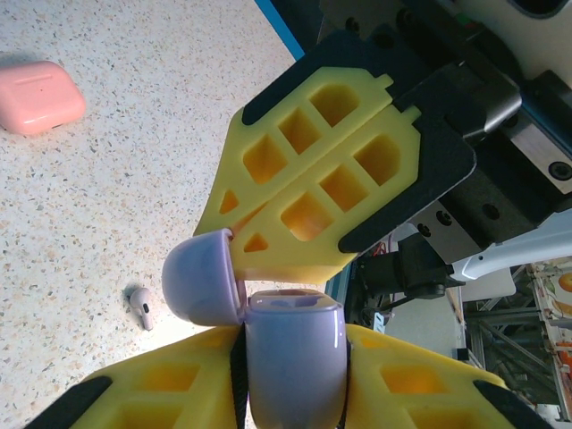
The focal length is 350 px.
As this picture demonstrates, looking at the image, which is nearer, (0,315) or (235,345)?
(235,345)

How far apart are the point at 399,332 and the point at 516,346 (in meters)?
3.306

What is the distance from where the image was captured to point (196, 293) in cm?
7.6

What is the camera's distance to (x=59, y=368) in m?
0.220

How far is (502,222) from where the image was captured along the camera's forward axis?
0.111 m

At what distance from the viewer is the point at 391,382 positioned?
70 mm

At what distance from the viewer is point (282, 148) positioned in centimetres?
9.0

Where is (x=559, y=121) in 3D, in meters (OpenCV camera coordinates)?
(0.072, -0.024, 0.090)

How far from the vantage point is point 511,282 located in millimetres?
1872

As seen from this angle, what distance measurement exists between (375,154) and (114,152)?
0.853 feet

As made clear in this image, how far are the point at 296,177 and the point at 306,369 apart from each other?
45 millimetres

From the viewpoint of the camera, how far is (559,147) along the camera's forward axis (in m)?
0.091

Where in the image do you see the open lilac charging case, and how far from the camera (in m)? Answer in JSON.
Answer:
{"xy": [295, 380], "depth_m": 0.070}

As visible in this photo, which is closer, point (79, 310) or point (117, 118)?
point (79, 310)

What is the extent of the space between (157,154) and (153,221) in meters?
0.065

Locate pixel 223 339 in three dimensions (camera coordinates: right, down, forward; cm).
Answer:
(-1.4, 2.9, 8.0)

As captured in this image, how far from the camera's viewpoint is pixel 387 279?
0.509 meters

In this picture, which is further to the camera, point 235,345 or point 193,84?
point 193,84
